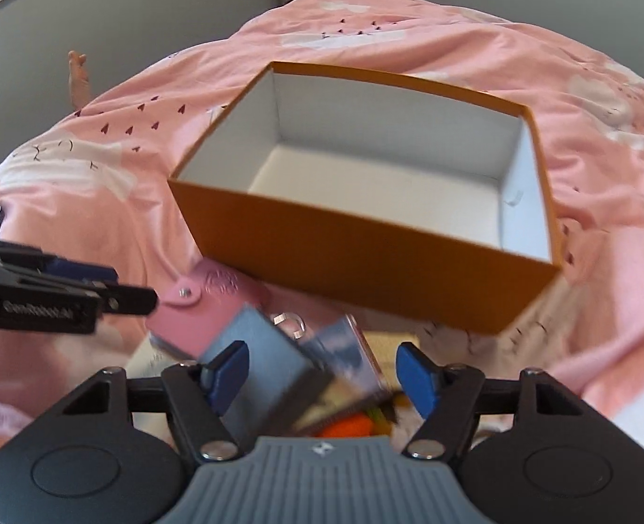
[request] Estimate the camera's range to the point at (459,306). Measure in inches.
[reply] roughly 11.0 in
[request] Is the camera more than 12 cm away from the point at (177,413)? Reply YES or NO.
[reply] NO
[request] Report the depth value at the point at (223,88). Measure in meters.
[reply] roughly 0.489 m
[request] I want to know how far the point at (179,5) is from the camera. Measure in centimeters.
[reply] roughly 122.6 cm
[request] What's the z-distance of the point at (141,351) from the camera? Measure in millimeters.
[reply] roughly 253 mm
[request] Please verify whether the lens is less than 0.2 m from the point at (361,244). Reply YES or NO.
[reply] NO
